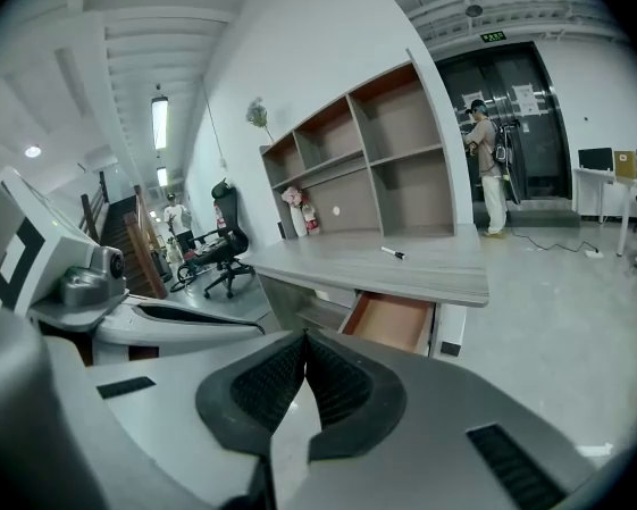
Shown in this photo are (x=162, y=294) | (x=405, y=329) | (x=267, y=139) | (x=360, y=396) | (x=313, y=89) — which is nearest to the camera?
(x=360, y=396)

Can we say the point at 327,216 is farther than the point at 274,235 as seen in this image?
No

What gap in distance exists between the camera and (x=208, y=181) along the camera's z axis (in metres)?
2.15

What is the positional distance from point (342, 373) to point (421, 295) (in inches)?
11.07

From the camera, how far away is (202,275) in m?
2.38

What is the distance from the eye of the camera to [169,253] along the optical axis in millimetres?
3064

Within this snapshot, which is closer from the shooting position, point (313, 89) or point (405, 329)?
point (405, 329)

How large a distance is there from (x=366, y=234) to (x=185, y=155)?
408.1cm

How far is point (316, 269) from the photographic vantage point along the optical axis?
1.713 feet

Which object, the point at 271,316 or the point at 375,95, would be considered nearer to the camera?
the point at 375,95

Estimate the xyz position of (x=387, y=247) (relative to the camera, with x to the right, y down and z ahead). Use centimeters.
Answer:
(22.4, -2.4, 53.5)

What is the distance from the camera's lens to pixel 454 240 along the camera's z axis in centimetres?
43.6

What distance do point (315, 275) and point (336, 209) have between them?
0.52 metres

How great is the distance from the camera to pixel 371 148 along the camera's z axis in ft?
1.87

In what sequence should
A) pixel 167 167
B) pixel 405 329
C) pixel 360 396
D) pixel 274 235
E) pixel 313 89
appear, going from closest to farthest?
pixel 360 396
pixel 405 329
pixel 313 89
pixel 274 235
pixel 167 167

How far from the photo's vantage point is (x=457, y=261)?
0.34m

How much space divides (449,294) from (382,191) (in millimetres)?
475

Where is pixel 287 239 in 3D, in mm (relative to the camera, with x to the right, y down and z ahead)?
(-193, -100, 1059)

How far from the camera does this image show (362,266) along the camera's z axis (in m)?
0.46

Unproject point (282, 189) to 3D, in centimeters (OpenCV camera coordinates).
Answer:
(-21.6, -39.7, 96.9)

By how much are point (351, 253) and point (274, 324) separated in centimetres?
80.2

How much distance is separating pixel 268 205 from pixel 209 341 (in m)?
1.37

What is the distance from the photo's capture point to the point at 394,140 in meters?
0.56
